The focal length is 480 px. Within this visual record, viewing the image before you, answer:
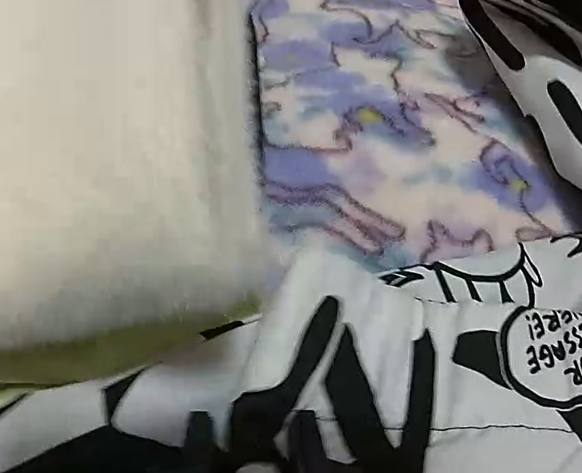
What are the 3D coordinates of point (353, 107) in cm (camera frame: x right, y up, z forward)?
(2.6, 5.3, 19.2)

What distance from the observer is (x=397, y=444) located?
94 mm

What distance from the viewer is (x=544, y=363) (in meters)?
0.109

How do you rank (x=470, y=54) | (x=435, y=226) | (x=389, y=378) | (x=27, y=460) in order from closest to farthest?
(x=27, y=460) < (x=389, y=378) < (x=435, y=226) < (x=470, y=54)

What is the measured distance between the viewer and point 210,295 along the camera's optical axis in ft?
0.331

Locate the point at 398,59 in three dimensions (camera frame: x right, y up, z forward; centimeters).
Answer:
(5.4, 8.9, 22.4)

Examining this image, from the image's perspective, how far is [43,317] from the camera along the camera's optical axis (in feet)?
0.297

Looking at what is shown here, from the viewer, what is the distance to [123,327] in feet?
0.322

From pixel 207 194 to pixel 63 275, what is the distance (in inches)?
1.36

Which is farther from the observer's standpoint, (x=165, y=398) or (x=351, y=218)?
(x=351, y=218)

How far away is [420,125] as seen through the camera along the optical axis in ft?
0.613

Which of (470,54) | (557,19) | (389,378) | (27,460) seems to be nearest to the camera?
(27,460)

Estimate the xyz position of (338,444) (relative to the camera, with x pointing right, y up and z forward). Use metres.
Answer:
(0.011, -0.043, 0.094)

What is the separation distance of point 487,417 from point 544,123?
13.7 cm

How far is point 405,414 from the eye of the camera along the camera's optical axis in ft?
0.326

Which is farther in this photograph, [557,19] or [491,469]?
[557,19]

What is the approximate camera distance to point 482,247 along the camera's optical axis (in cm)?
14.3

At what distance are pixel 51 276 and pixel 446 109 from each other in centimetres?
17.1

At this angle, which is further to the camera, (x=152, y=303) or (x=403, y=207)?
(x=403, y=207)

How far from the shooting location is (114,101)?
0.097 meters

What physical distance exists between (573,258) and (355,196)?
0.075 metres

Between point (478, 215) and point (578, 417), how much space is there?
0.248 feet

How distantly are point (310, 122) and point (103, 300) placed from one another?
116 mm
